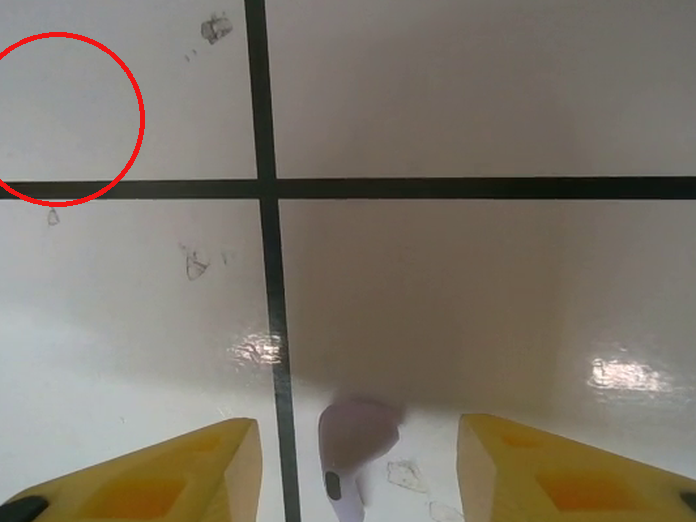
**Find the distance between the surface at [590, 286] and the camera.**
~9.4 cm

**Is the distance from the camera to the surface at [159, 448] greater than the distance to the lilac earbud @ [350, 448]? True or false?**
false

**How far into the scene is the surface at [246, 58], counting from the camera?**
~9.6 cm

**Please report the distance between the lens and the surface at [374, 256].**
~10.1 cm

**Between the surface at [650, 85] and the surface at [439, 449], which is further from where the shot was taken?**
the surface at [439, 449]

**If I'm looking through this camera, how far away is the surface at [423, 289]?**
~10.1 cm

